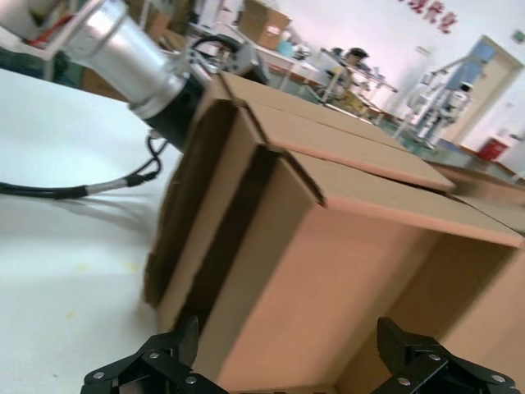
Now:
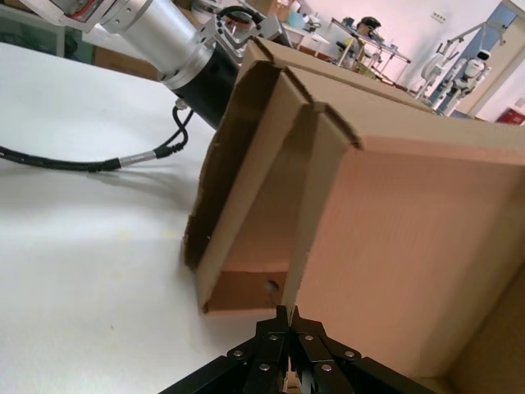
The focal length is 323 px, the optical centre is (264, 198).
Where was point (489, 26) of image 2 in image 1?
[470, 61]
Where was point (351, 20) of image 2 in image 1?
[340, 51]
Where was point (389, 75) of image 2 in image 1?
[377, 103]
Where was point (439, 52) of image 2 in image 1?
[424, 83]
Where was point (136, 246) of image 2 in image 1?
[95, 281]
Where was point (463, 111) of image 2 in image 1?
[449, 139]
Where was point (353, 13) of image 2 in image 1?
[342, 44]
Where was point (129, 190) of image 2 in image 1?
[94, 219]
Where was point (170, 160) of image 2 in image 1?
[141, 189]
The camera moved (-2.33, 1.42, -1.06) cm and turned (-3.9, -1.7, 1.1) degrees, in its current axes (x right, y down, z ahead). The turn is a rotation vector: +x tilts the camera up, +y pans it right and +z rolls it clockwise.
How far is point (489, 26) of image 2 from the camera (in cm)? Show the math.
In image 1: (470, 61)
Lens distortion: small
Without the rotation = (470, 61) rotated by (3.9, 1.7, -1.1) degrees = (488, 27)
Shift in x = 488 - 489 = -1 px, too small to triangulate
Depth ~ 490.5 cm
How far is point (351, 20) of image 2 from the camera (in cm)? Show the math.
In image 1: (340, 51)
Lens distortion: small
Without the rotation = (340, 51) rotated by (3.9, 1.7, -1.1) degrees = (350, 21)
Shift in x = 350 - 351 = -1 px, too small to triangulate
Depth ~ 431.9 cm
